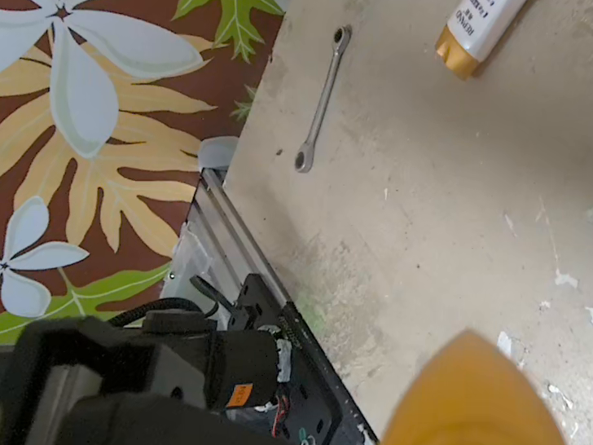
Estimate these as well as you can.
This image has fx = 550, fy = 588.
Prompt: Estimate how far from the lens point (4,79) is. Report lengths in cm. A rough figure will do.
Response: 65 centimeters

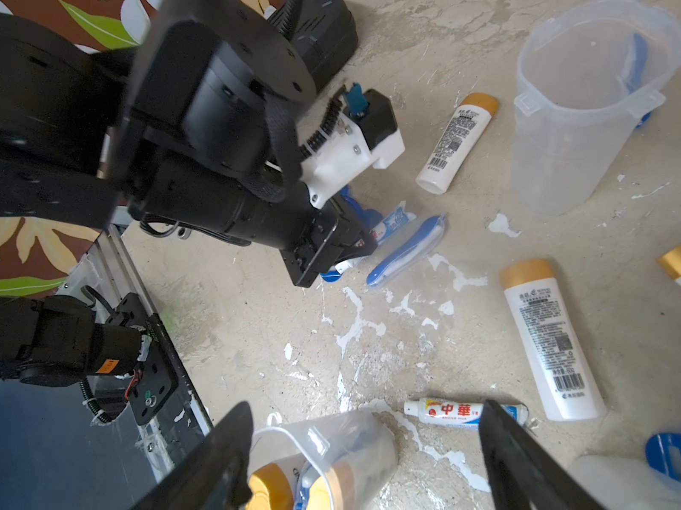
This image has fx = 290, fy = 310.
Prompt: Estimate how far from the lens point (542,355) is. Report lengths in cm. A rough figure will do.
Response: 22 centimeters

